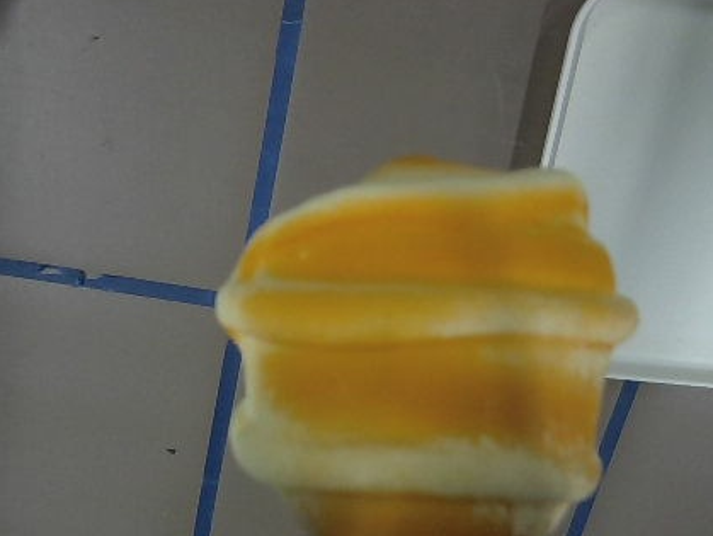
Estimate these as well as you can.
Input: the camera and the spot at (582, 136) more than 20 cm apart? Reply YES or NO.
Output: YES.
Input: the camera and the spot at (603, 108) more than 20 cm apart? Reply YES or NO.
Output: YES.
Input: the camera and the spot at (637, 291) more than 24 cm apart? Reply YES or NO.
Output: YES.
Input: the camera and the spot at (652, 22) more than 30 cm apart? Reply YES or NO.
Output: YES.
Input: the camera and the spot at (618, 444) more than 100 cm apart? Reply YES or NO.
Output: NO.
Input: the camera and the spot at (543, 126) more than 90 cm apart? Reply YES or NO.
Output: NO.
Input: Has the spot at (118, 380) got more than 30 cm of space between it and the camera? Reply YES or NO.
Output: YES.
